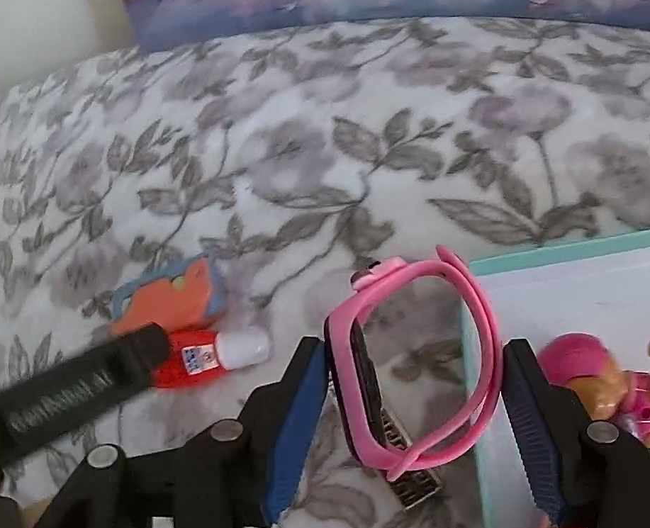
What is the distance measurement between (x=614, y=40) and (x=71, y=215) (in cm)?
47.3

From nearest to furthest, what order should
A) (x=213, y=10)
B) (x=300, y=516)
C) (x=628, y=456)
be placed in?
1. (x=628, y=456)
2. (x=300, y=516)
3. (x=213, y=10)

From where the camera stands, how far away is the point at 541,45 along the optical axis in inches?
10.99

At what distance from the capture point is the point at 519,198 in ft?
0.735

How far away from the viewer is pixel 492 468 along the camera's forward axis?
0.165 m

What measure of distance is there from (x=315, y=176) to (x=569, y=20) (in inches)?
10.25

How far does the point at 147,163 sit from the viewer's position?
12.49 inches

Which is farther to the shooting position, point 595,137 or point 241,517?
point 595,137

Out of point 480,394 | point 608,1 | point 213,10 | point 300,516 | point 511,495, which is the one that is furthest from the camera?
point 213,10

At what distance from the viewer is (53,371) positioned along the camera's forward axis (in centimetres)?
10.7

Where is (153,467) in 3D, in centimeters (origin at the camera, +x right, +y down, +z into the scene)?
(-3.6, 4.0, 7.6)

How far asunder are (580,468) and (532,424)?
0.018 meters

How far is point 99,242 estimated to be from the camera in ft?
0.952

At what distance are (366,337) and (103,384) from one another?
12.9 centimetres

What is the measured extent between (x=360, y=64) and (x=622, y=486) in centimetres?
32.0

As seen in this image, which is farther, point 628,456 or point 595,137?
point 595,137

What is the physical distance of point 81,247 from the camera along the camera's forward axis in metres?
0.294

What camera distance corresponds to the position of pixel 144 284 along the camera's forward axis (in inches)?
9.41

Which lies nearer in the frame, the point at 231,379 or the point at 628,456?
the point at 628,456

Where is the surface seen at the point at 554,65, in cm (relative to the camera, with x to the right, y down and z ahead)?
(16.6, -14.8, 26.6)

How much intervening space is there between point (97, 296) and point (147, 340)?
0.126m

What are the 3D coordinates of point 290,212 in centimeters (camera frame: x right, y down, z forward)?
(-2.1, -3.0, 25.7)

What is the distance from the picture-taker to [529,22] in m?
0.296
